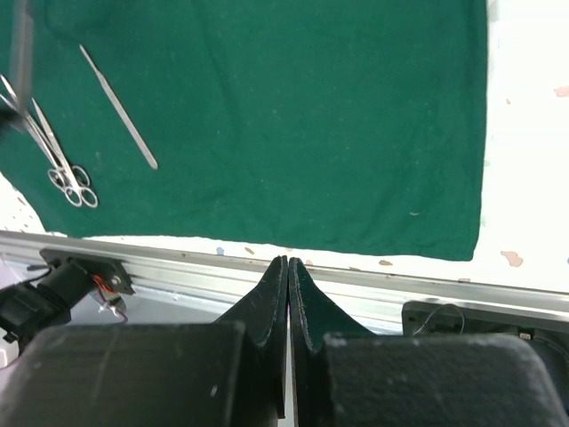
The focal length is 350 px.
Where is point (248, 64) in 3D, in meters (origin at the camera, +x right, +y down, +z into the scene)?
(-0.032, -0.113, 0.255)

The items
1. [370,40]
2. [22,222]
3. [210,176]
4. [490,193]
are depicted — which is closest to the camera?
[370,40]

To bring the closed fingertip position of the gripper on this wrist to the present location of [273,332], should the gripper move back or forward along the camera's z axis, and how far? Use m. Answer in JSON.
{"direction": "back", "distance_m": 0.081}

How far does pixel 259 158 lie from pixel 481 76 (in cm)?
17.4

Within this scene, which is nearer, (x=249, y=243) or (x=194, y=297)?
(x=249, y=243)

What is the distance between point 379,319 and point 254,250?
0.495 ft

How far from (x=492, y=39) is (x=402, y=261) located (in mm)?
182

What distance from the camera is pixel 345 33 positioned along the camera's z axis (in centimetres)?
21.7

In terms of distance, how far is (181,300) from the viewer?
51.0cm

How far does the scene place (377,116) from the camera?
0.788ft

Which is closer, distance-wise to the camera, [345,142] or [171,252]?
[345,142]

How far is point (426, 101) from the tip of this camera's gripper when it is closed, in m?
0.146

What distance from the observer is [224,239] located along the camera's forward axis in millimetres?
377

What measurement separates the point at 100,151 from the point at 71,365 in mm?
409

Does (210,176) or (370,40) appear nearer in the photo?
(370,40)

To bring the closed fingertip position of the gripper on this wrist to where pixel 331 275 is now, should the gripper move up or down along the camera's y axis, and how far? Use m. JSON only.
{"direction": "down", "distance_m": 0.039}

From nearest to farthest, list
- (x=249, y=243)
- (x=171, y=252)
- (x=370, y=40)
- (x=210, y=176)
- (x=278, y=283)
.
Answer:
1. (x=278, y=283)
2. (x=370, y=40)
3. (x=210, y=176)
4. (x=249, y=243)
5. (x=171, y=252)

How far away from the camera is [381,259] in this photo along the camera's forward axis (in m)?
0.318

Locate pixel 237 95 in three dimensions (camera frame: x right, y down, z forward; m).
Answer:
(-0.042, -0.097, 0.274)

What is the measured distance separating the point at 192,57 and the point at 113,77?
0.095 metres

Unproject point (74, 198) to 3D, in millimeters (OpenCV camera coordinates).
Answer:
(-285, -27, 453)

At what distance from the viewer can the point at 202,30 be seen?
0.829 ft

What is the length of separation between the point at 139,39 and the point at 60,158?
0.722ft

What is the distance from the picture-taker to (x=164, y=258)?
46.7 centimetres

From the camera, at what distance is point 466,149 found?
8.92 inches

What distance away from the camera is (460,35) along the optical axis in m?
0.194

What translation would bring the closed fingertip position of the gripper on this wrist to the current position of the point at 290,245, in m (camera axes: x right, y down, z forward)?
(0.000, 0.007, 0.194)
